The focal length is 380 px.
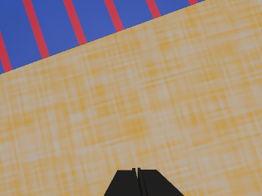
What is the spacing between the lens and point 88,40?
398 millimetres

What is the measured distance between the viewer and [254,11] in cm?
40.6

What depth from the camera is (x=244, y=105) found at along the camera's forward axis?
38.6 centimetres

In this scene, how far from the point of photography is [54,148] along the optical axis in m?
0.377

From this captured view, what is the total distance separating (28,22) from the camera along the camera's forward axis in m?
0.402

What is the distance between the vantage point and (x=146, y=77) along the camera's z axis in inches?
15.41
